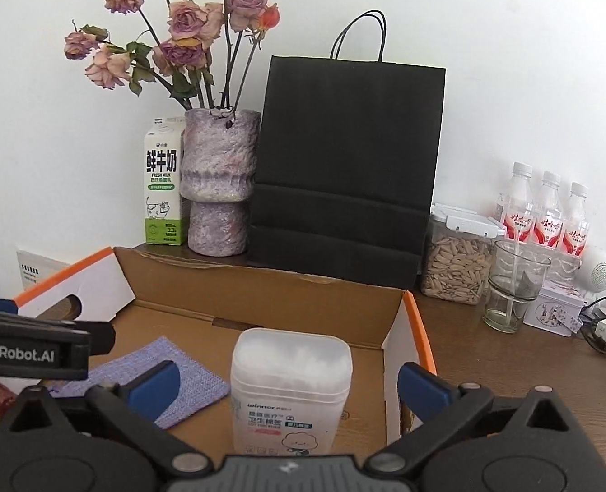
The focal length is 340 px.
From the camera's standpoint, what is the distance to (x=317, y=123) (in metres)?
0.448

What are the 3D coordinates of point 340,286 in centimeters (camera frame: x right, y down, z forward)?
(3.5, 3.7, 31.2)

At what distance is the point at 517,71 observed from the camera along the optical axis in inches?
16.84

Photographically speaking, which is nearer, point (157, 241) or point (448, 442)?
point (448, 442)

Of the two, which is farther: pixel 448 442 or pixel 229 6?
pixel 229 6

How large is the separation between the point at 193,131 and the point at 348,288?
34.5cm

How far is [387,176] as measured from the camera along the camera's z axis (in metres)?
0.434

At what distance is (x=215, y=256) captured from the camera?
0.544 m

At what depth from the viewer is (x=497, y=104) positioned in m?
0.456

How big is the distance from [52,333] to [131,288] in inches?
11.26

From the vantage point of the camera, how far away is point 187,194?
1.658 ft

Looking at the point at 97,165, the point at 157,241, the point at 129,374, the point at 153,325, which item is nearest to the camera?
the point at 129,374

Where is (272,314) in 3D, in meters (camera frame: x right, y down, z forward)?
(-0.030, 0.070, 0.335)

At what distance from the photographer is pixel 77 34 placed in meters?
0.387

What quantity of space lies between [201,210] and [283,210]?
14.2cm

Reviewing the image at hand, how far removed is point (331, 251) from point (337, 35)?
1.214 feet

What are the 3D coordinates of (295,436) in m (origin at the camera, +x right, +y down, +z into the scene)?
(-0.004, 0.108, 0.170)

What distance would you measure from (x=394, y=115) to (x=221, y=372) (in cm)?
37.1

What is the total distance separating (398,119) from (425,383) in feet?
1.264

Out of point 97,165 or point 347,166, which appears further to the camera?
point 97,165

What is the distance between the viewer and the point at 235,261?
20.96 inches

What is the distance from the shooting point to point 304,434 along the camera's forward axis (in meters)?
0.171

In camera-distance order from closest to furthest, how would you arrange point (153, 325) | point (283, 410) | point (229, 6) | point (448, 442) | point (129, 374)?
point (448, 442)
point (283, 410)
point (129, 374)
point (153, 325)
point (229, 6)
